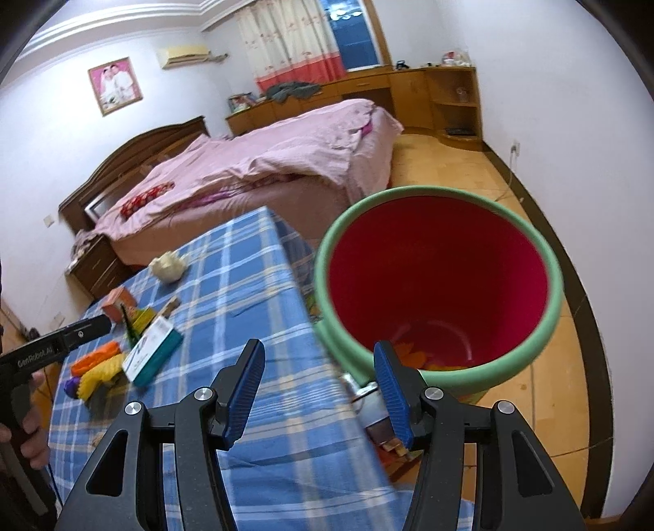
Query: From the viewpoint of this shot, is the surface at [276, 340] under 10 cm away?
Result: No
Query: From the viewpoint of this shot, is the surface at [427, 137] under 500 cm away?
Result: Yes
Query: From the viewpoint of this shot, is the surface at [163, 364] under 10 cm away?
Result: No
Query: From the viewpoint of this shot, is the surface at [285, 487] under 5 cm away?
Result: No
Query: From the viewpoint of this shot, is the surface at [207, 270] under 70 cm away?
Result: Yes
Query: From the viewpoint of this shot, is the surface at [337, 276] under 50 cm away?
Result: Yes
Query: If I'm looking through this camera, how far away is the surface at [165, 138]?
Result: About 204.1 cm
